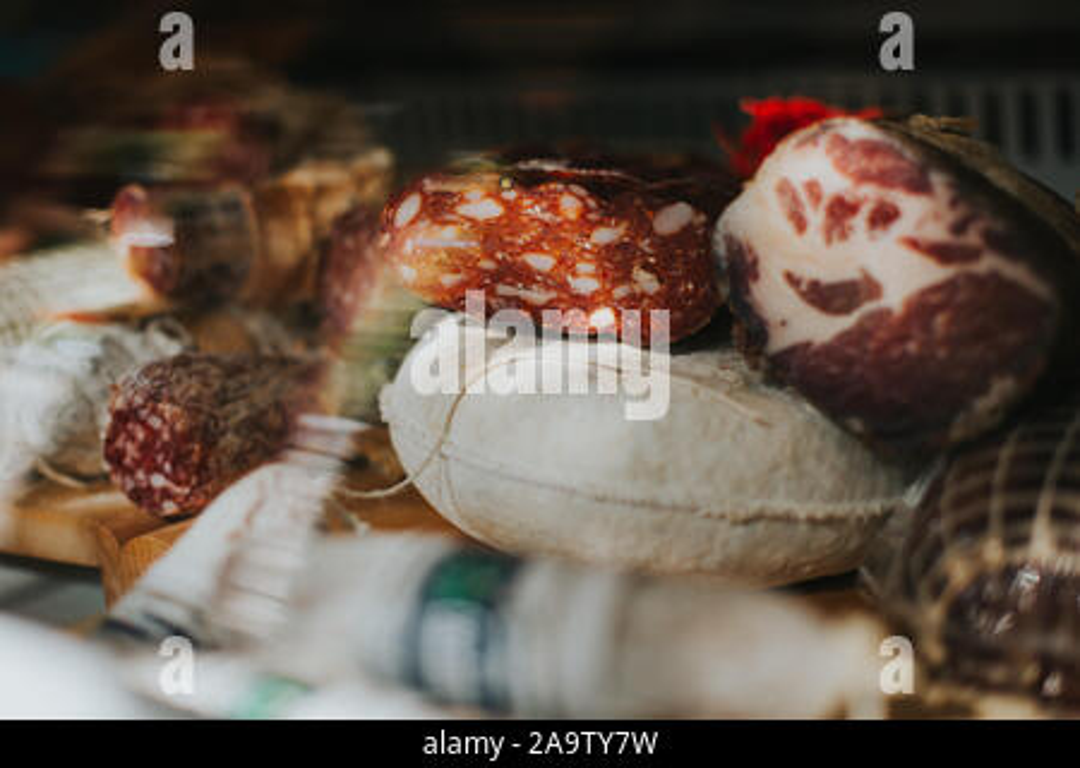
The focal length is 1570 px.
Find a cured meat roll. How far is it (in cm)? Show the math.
Position in the image: (632, 459)
Opposite edges: (382, 406), (891, 507)
Size in pixels = √((891 − 382)² + (507 − 406)²) = 519 px
Actual size ≈ 19.0 cm
Depth = focal length × actual size / size in pixels = 1570 × 19.0 / 519 = 57.5 cm
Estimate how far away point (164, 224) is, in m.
0.652
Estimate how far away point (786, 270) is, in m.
0.552
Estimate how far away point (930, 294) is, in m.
0.530
